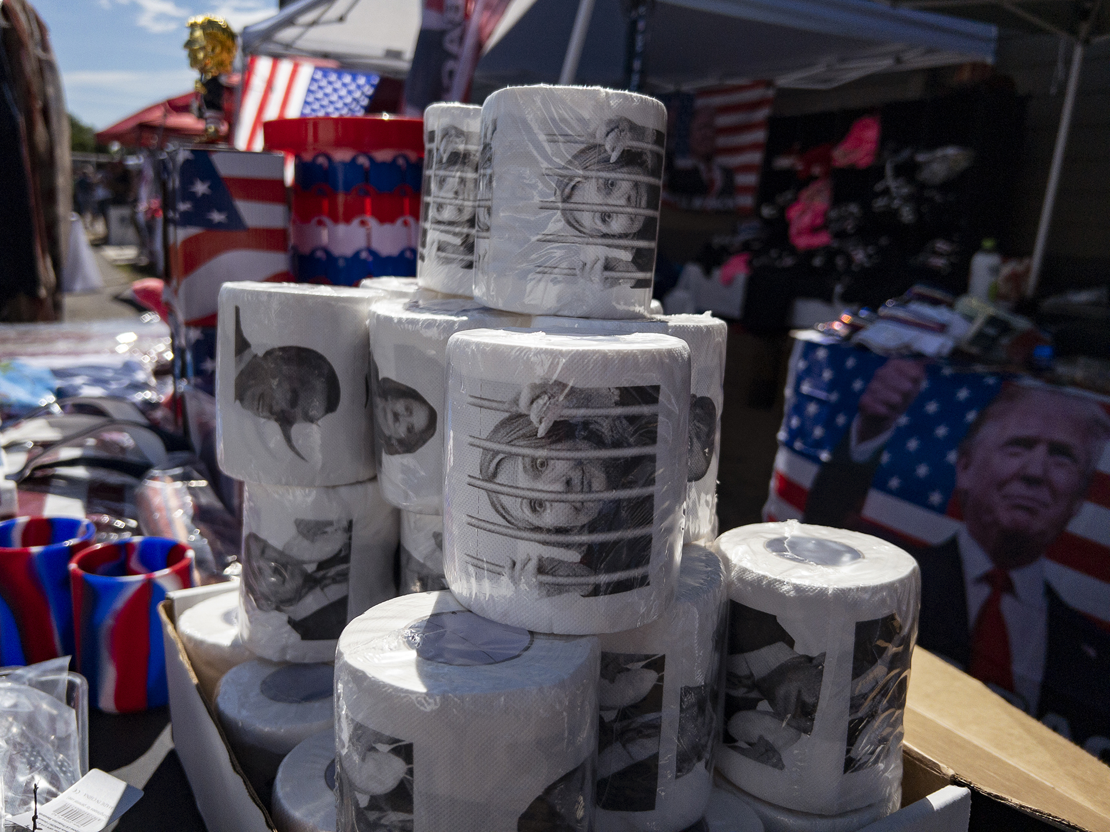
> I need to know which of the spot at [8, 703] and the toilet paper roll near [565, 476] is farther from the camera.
The spot at [8, 703]
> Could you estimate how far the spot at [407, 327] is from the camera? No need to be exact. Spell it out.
Forty-three centimetres
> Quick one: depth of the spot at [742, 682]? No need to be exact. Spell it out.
Forty-two centimetres
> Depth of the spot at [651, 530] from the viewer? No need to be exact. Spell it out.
Thirty-eight centimetres
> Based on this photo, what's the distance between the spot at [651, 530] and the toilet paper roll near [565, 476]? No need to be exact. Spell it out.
Four centimetres
